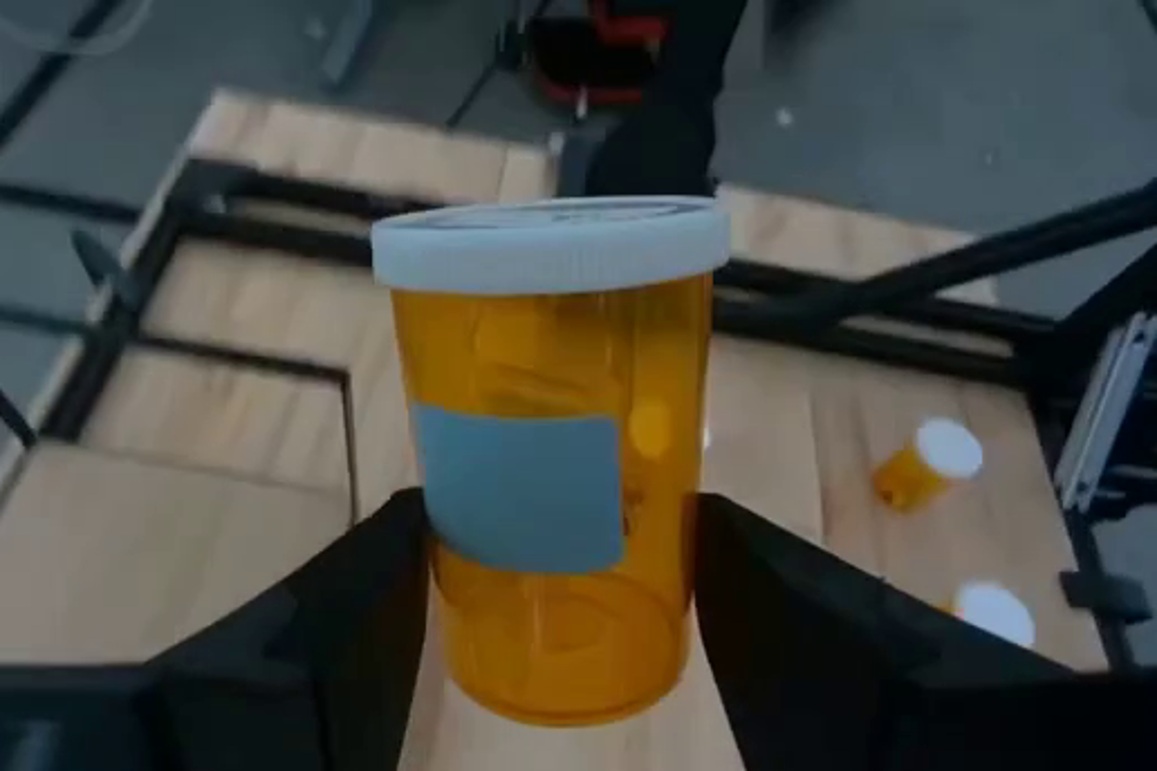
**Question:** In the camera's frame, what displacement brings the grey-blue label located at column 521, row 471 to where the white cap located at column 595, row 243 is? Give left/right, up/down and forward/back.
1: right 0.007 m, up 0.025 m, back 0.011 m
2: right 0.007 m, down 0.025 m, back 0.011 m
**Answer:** 1

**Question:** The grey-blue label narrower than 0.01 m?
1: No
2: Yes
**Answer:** 1

